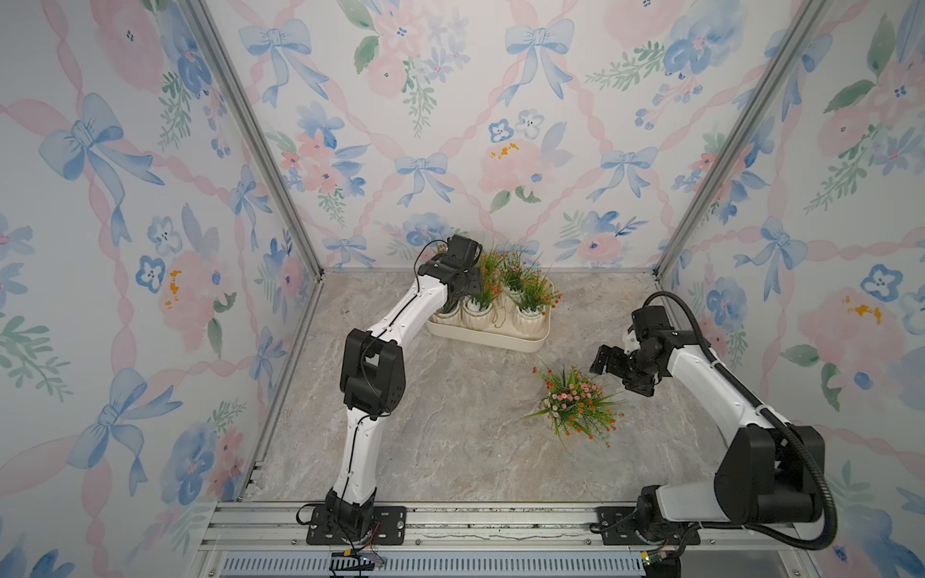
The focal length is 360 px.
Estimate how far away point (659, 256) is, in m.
1.231
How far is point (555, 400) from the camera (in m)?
0.786
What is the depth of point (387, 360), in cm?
54.8
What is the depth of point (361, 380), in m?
0.582
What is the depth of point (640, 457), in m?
0.853
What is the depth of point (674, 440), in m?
0.877
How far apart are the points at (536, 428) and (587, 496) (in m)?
0.179
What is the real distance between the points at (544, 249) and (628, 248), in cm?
28.3
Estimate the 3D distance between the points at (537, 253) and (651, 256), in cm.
39.7
